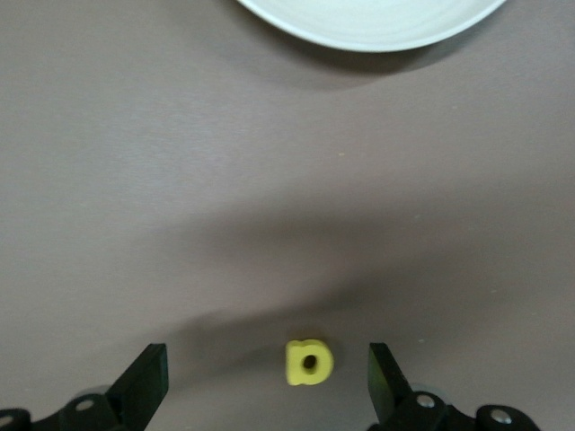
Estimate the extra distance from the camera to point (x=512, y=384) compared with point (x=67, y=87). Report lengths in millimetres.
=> approx. 44 millimetres
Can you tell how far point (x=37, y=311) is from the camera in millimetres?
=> approx. 185 millimetres
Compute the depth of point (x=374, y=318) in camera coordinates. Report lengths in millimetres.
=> approx. 206 millimetres
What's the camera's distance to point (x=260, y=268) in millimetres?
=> approx. 196 millimetres
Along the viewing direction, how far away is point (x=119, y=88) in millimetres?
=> approx. 179 millimetres
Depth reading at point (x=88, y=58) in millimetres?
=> approx. 176 millimetres
